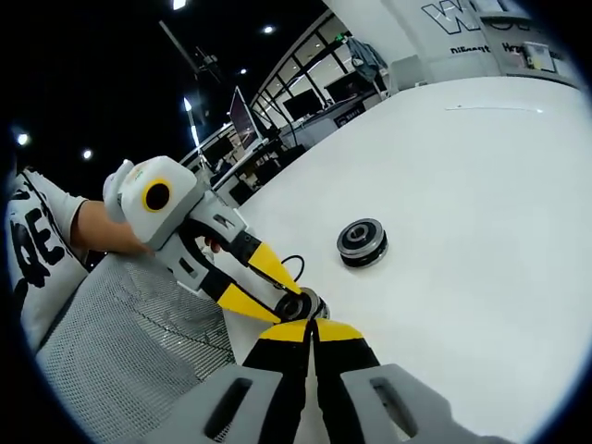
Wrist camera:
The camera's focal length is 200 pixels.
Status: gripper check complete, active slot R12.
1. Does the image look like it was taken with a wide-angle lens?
Yes, the view is strongly distorted and the corners are dark, as with a fisheye lens.
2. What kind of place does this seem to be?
It looks like an indoor workspace or office, with desks and monitors in the background.
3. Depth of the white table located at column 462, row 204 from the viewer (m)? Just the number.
0.131
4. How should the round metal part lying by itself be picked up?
Grip it gently by its sides.
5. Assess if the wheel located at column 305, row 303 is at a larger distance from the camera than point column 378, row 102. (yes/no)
no
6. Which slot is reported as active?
The active slot is R12.
